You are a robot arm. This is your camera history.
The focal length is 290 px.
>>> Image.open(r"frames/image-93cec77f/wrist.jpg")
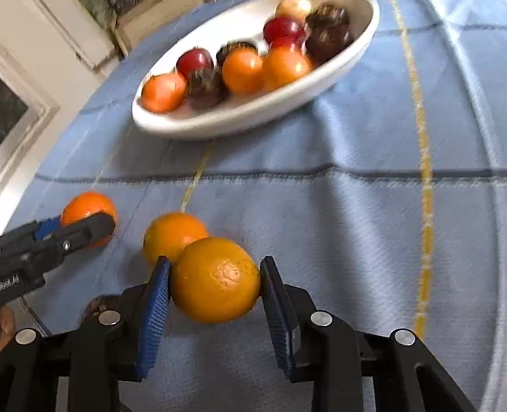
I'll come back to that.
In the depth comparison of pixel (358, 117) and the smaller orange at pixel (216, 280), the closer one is the smaller orange at pixel (216, 280).
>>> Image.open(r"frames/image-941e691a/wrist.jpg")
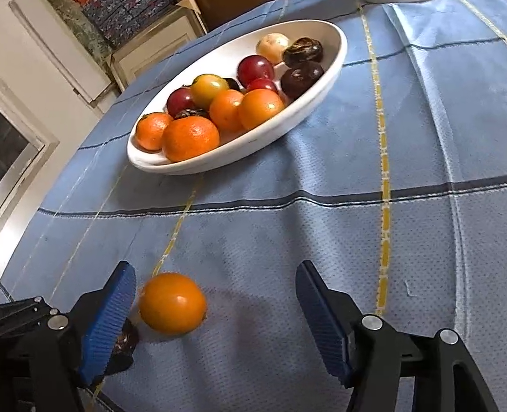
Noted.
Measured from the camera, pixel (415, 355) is 2.7 inches away.
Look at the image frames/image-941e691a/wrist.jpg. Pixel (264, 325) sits 5.5 inches from the camera.
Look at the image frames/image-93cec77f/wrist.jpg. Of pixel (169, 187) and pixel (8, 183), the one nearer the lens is pixel (169, 187).
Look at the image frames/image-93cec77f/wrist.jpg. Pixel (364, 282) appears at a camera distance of 4.6 inches.
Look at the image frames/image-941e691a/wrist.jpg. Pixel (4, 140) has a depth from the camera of 43.3 inches.
